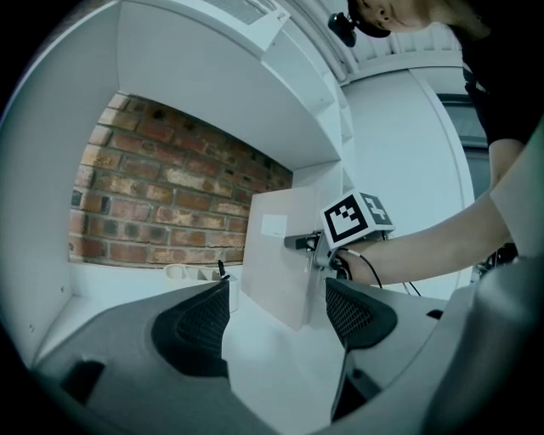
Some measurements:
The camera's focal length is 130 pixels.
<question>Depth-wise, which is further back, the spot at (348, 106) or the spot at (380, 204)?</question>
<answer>the spot at (348, 106)</answer>
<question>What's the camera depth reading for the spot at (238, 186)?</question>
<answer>468 mm</answer>
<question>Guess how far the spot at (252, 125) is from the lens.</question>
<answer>319 mm</answer>
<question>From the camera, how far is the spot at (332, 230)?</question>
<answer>170 mm</answer>
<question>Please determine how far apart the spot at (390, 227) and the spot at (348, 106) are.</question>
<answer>1033 mm</answer>
